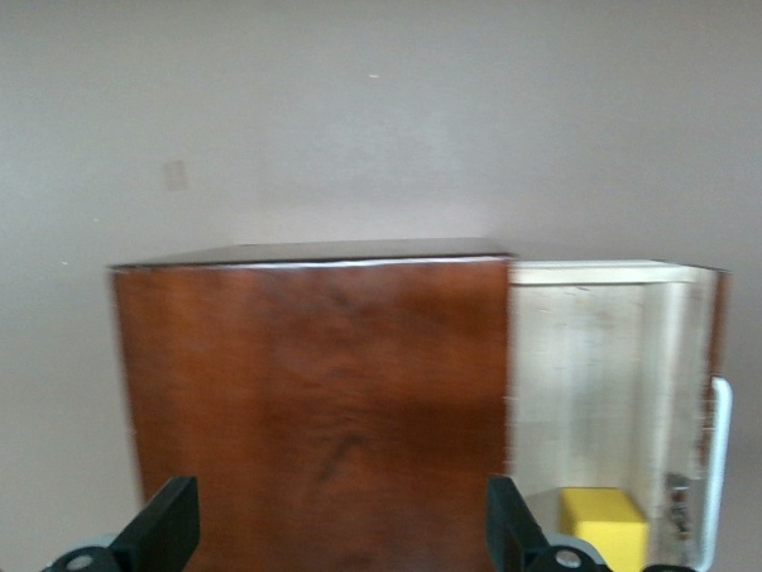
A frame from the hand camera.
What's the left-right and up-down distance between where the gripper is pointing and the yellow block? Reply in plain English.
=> Relative to where the gripper currently aims, the yellow block lies 17.7 cm right and 11.0 cm down.
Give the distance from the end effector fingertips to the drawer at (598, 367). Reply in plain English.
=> The distance from the fingertips to the drawer is 29.0 cm.
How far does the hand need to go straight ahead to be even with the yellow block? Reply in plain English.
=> In the pointing direction, the distance still to close between the jaws and the yellow block is 18.0 cm.
